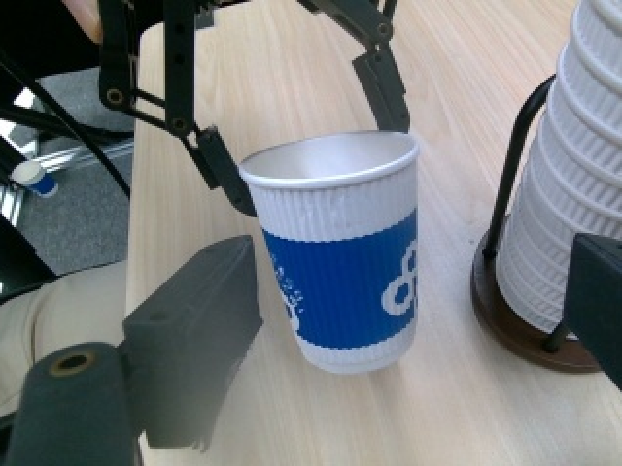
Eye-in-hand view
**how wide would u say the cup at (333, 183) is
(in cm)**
roughly 5.8 centimetres

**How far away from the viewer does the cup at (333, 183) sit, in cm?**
roughly 13.8 centimetres

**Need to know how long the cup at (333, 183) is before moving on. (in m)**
roughly 0.111 metres

